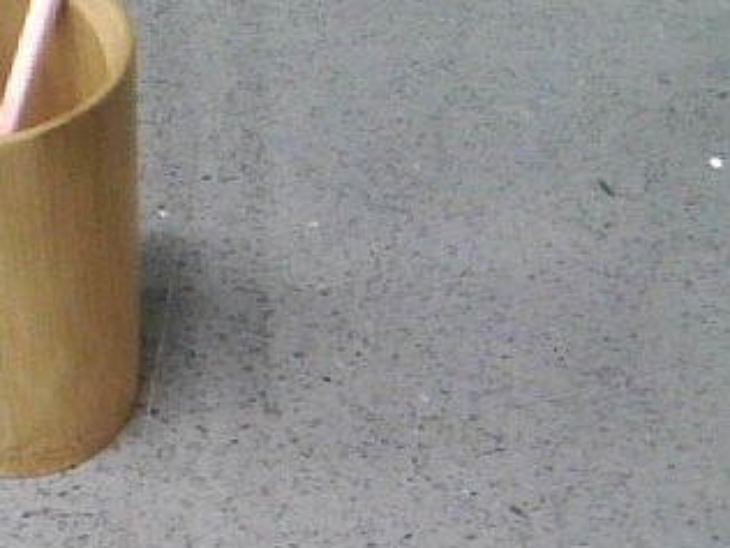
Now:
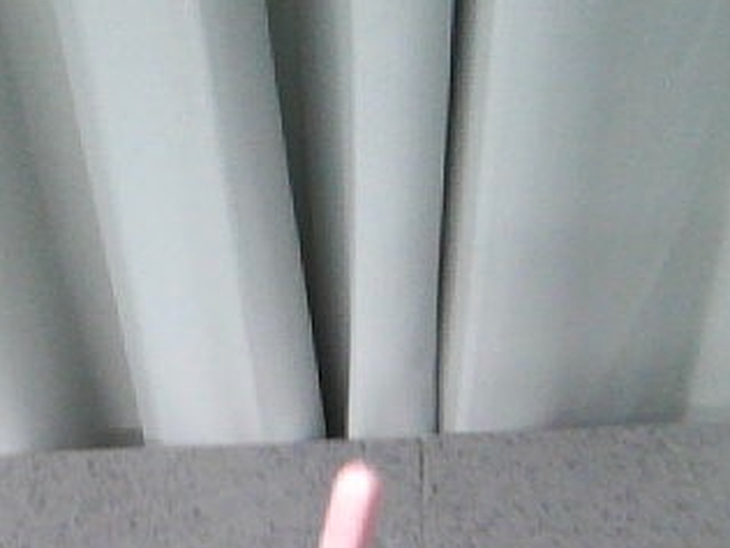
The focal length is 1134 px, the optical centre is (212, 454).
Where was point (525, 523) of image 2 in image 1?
out of view
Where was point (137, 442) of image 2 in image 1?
out of view
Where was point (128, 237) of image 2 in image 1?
out of view
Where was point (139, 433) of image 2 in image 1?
out of view
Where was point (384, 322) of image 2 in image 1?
out of view
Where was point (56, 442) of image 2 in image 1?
out of view
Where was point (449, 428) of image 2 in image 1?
out of view
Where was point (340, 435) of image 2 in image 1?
out of view
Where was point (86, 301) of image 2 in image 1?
out of view
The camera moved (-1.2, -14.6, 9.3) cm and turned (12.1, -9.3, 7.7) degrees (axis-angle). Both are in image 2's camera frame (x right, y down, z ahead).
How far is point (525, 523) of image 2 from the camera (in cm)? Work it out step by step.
Same point in image 1: out of view, so can't triangulate
Depth by eye: about 47.3 cm
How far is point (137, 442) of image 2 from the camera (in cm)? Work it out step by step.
Same point in image 1: out of view, so can't triangulate
Depth by eye: about 59.2 cm
